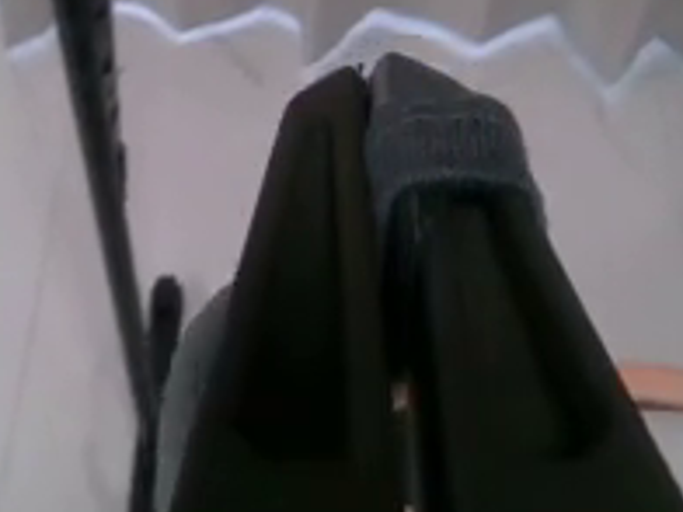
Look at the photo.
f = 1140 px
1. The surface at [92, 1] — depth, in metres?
0.670 metres
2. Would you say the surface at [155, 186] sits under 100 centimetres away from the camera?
no
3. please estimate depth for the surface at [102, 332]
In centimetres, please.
131.4 centimetres
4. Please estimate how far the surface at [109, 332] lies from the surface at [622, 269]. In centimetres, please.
62.6 centimetres
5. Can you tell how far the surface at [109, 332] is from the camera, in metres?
1.315 metres
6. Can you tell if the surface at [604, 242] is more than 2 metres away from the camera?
no
